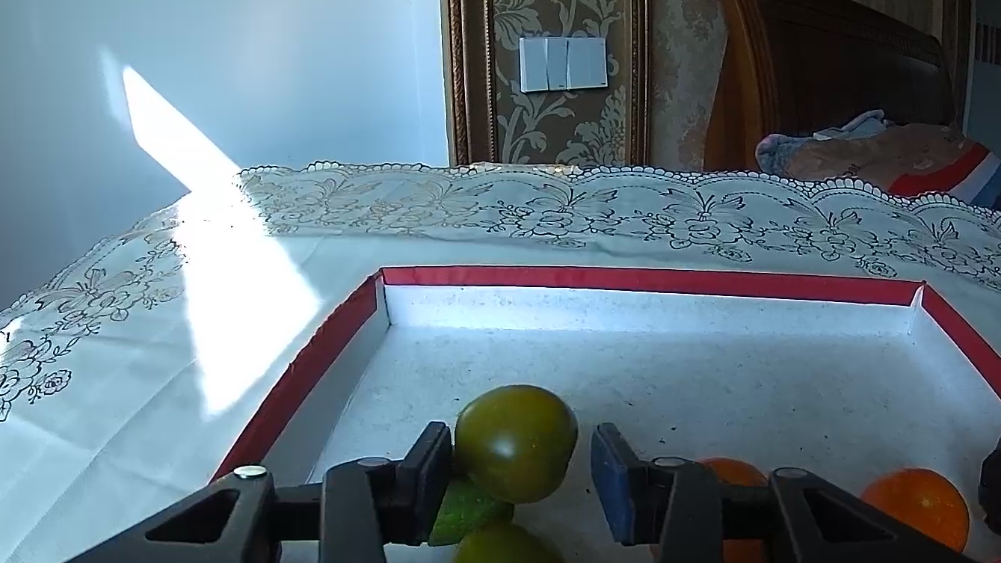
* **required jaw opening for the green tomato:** 0.032 m.
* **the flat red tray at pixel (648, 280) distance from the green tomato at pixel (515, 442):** 0.164 m.
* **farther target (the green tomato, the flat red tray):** The flat red tray.
